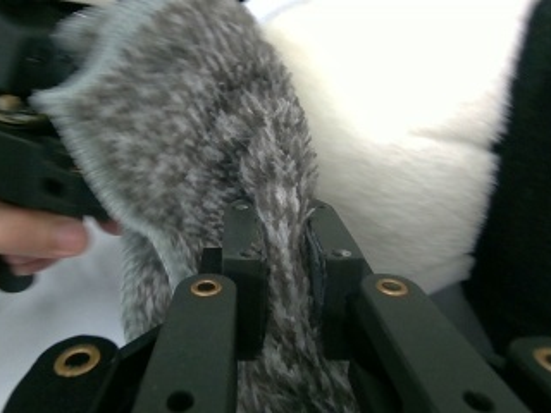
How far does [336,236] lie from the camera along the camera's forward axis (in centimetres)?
8.7

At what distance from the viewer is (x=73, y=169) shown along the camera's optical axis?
5.75 inches

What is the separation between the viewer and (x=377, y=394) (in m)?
0.064

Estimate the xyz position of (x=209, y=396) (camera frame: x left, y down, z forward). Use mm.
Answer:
(9, 24, 47)

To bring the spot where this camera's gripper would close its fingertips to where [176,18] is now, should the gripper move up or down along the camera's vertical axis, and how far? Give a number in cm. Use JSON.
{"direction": "up", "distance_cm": 5.8}

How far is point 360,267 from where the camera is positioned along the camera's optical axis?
0.079 metres

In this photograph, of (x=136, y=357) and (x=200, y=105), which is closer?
(x=136, y=357)

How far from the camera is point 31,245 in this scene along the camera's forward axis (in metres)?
0.159

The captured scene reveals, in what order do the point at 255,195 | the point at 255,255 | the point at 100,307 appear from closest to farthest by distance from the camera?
the point at 255,255 → the point at 255,195 → the point at 100,307

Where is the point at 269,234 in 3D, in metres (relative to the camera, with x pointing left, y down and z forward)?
(0.002, 0.007, 0.091)

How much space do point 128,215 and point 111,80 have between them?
0.126ft

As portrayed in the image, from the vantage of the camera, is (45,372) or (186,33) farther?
(186,33)

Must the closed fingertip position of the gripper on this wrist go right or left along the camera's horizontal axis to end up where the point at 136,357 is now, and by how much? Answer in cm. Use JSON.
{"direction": "left", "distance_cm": 2.3}

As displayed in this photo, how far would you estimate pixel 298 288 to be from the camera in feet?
0.282

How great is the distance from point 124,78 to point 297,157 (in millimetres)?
52

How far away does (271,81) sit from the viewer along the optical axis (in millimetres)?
110

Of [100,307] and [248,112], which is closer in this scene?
[248,112]

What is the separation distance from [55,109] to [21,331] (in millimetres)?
242

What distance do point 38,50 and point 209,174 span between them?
0.298ft

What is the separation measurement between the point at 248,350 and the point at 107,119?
7.1cm

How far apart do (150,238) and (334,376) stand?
0.065m

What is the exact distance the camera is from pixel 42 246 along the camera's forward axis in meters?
0.160

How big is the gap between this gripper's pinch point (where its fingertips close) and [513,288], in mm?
115

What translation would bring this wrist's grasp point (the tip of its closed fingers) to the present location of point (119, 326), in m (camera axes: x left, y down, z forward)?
(0.102, 0.072, 0.125)

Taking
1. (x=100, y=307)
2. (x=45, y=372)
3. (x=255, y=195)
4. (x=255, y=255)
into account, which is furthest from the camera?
(x=100, y=307)

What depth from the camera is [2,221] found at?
0.155m

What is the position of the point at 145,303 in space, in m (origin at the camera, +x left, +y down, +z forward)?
(0.042, 0.031, 0.117)
